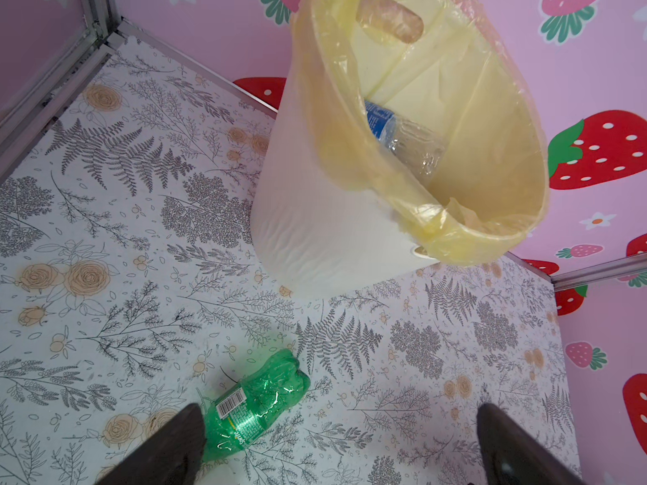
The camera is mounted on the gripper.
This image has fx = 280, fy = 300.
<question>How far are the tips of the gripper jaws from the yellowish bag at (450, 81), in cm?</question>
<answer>38.2</answer>
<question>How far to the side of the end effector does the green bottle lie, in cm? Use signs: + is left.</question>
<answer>+10.2</answer>
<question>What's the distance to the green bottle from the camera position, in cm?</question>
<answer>30.7</answer>
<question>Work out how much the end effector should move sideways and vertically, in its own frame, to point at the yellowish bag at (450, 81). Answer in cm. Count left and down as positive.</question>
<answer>(-13.7, -11.5)</answer>
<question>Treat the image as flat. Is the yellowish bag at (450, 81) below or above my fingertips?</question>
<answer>above</answer>
